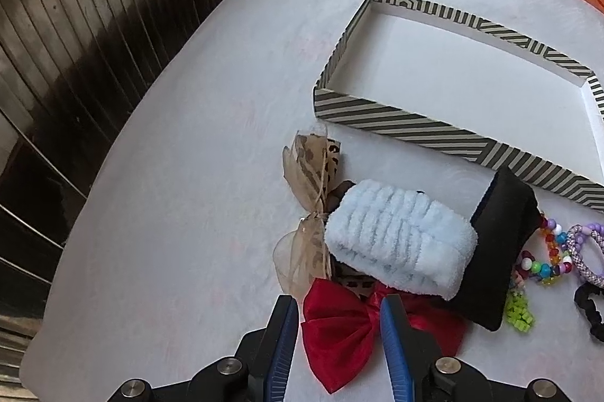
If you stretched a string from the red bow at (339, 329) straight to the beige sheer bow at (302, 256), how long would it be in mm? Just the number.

50

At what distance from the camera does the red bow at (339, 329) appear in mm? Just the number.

183

